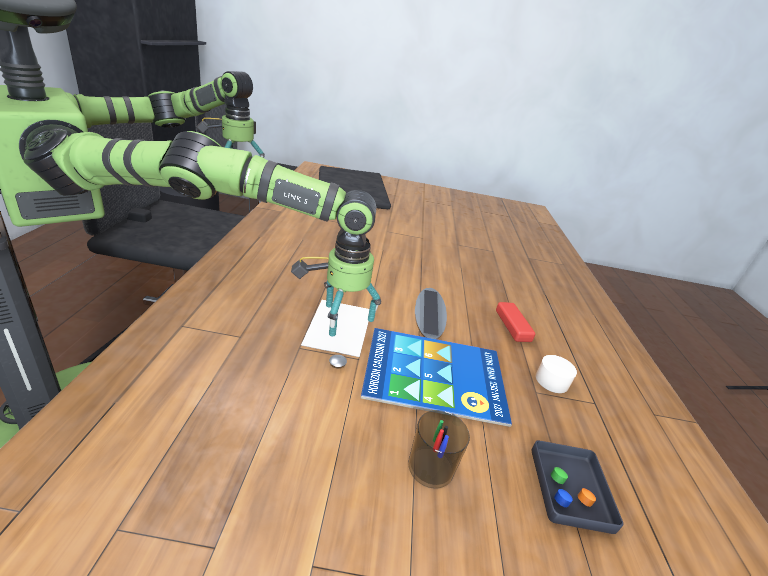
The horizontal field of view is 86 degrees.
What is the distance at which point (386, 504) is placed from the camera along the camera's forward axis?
2.221 ft

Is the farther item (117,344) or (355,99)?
(355,99)

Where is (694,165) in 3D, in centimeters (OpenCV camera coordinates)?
(232.4, -91.7, 309.2)

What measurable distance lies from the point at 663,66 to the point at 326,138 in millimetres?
2408

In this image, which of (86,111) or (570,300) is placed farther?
(570,300)

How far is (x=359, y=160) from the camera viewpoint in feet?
10.861

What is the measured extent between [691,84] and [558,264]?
229.0 centimetres

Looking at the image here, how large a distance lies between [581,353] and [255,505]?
896mm

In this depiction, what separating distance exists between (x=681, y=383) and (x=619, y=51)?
85.62 inches

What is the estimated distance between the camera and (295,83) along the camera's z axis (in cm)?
306.6

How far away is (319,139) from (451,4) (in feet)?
4.256

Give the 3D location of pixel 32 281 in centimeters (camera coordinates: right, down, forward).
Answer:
(-184.8, -3.4, 217.2)

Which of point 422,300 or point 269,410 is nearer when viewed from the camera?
point 269,410

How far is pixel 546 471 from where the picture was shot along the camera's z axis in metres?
0.778

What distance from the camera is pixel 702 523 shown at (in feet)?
2.428

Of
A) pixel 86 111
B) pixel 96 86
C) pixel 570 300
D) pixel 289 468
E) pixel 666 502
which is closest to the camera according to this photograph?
pixel 289 468

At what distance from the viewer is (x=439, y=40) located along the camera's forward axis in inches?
111.85

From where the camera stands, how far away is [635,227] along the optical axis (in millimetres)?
3374

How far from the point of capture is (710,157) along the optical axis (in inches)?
120.23

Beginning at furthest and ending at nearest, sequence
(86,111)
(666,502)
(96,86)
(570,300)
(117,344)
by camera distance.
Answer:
(96,86)
(570,300)
(86,111)
(117,344)
(666,502)

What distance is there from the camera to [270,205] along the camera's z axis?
1647 mm

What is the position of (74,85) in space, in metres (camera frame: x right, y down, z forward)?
(-2.027, -1.327, 2.706)

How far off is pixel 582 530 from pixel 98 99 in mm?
1472
